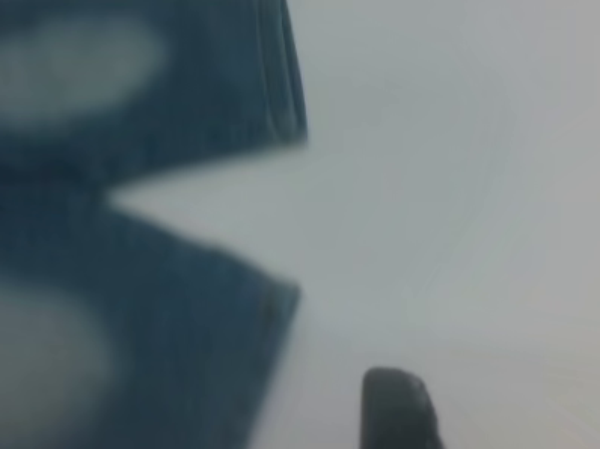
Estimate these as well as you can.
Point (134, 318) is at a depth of 50.4 cm.
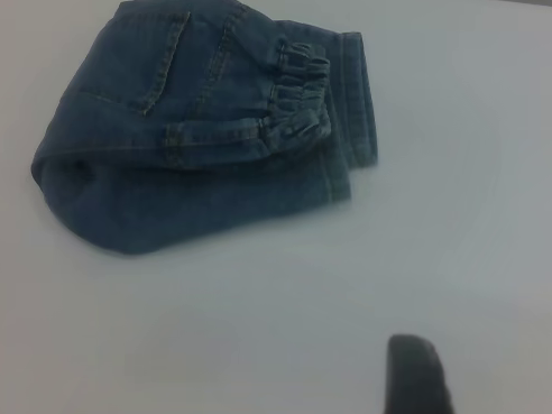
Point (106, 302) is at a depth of 48.9 cm.
